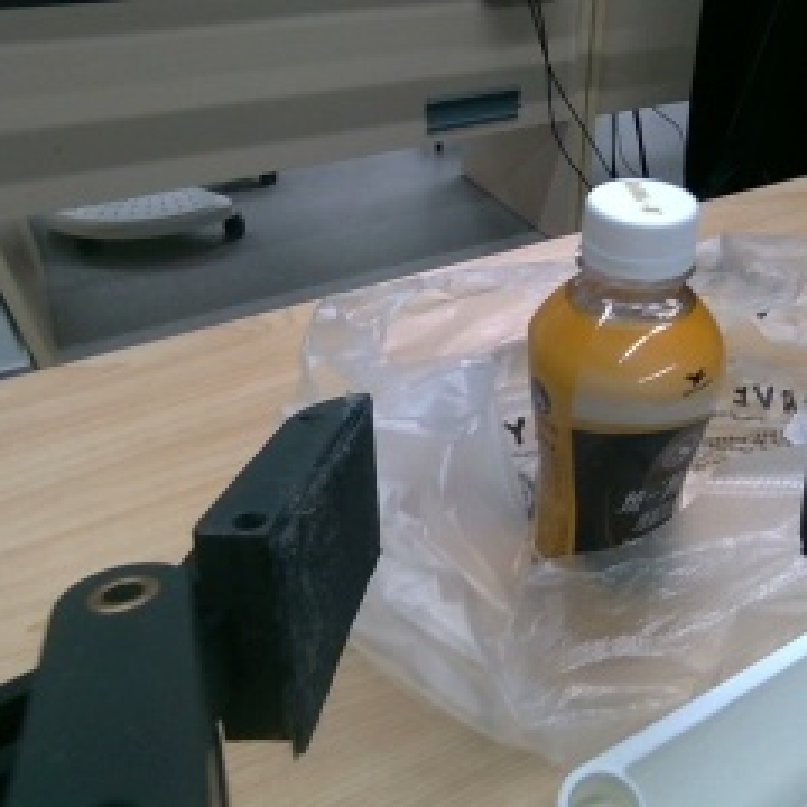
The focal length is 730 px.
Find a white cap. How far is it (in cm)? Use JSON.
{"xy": [640, 210], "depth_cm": 18.3}
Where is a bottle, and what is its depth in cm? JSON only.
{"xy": [627, 334], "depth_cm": 19.3}
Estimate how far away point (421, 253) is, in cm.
180.1
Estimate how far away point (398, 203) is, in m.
2.030
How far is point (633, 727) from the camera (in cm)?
17.2
